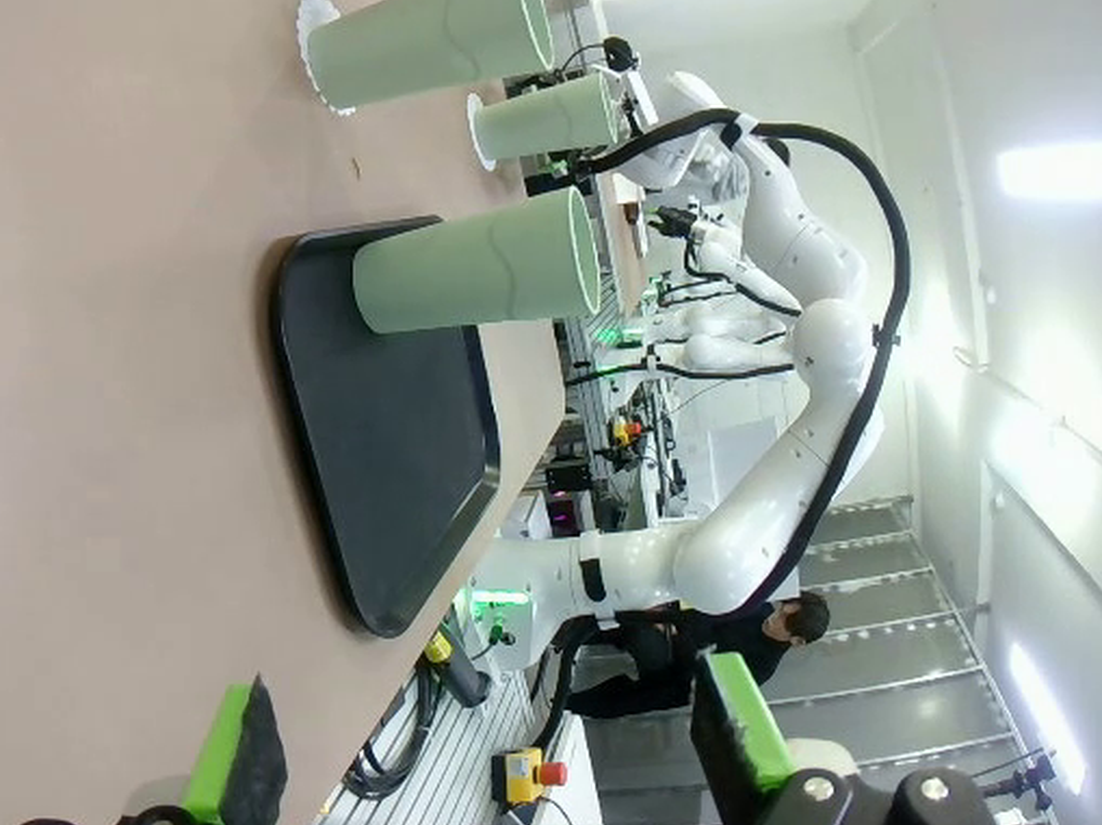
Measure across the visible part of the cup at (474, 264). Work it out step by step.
True size ≈ 6.8 cm
Edges: (469, 217), (481, 320)
Size in pixels = √((481 − 469)² + (320 − 217)²) = 104 px
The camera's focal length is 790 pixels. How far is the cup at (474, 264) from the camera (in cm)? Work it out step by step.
Depth = focal length × true size ÷ size in pixels = 790 × 6.8 ÷ 104 = 51.7 cm
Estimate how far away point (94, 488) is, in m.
0.28
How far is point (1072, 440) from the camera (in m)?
2.67
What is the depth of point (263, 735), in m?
0.12
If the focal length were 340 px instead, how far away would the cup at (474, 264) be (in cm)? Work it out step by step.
Depth = focal length × true size ÷ size in pixels = 340 × 6.8 ÷ 104 = 22.2 cm
